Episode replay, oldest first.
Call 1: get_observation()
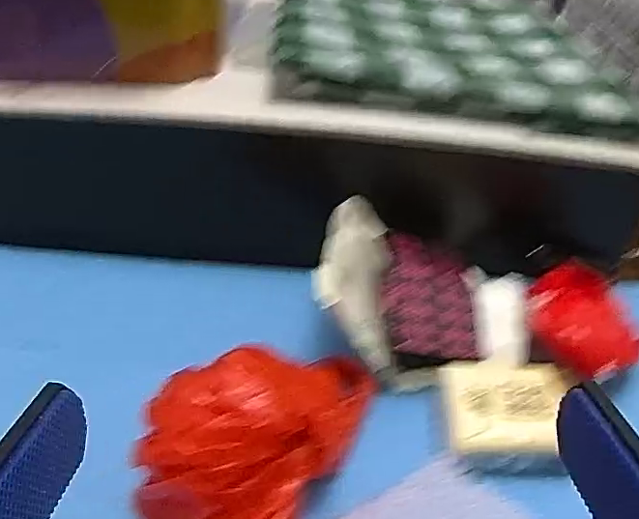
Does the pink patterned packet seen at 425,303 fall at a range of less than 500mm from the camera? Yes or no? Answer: Yes.
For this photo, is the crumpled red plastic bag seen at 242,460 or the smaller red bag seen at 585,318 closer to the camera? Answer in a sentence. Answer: The closer one is the crumpled red plastic bag.
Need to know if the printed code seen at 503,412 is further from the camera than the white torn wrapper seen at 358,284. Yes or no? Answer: No.
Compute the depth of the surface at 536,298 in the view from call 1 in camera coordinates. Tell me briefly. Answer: Maybe 301mm.
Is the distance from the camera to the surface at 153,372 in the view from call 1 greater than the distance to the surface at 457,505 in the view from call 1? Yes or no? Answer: Yes.
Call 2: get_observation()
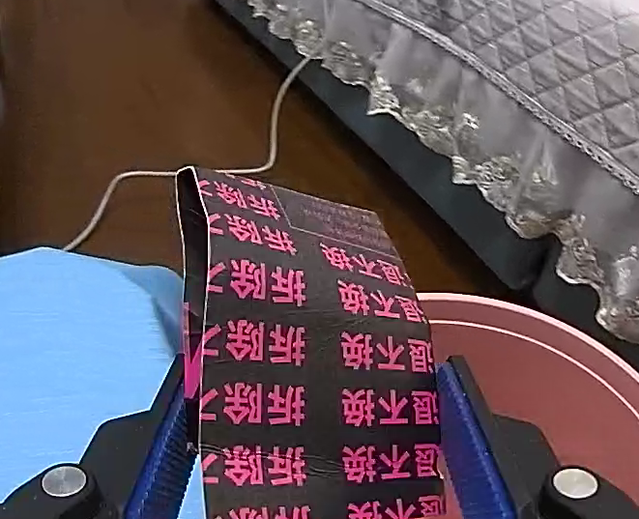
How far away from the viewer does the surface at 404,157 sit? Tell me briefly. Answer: 806mm or so.
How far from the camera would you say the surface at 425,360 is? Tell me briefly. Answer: 120mm.
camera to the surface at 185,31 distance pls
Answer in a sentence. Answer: I'd say 1354mm.
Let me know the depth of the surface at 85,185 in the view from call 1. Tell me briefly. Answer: Approximately 335mm.
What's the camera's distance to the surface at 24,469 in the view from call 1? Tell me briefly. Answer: Around 85mm.
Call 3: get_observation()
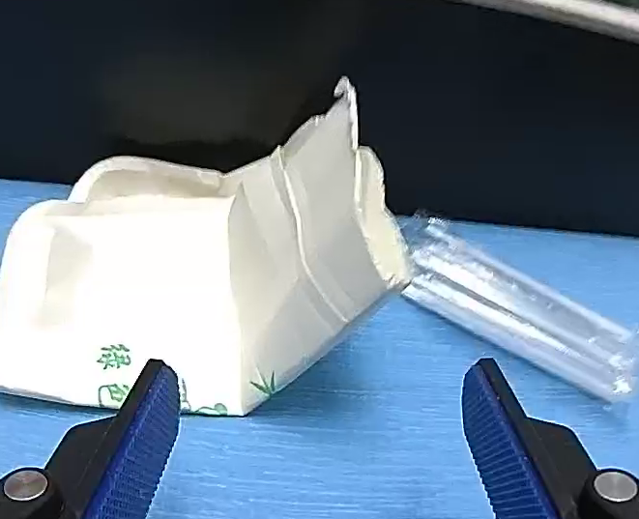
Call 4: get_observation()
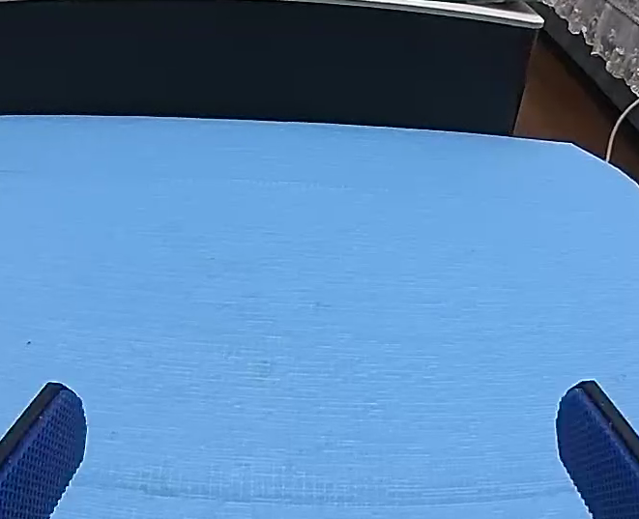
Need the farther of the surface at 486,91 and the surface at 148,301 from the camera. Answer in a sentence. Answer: The surface at 486,91 is farther.
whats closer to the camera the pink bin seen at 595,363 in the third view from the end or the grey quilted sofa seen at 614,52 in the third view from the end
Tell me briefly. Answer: The pink bin, by the look of it.
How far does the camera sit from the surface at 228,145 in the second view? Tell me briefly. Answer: 952mm from the camera.
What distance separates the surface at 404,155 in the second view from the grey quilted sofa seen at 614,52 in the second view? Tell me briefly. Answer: Best guess: 377mm.
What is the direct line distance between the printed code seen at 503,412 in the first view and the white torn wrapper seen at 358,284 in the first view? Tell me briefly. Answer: Looks like 98mm.
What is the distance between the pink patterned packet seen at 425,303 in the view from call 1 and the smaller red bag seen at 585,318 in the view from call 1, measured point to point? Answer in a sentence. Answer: I'd say 88mm.
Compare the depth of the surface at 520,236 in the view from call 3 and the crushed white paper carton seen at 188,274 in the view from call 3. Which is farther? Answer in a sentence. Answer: The surface at 520,236 in the view from call 3 sits farther back.
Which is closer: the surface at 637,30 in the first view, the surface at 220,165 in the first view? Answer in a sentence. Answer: That would be the surface at 220,165 in the first view.
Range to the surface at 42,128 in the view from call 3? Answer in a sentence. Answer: The surface at 42,128 in the view from call 3 sits about 212mm away.
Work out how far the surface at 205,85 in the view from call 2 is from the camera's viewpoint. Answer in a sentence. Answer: It's 1119mm away.
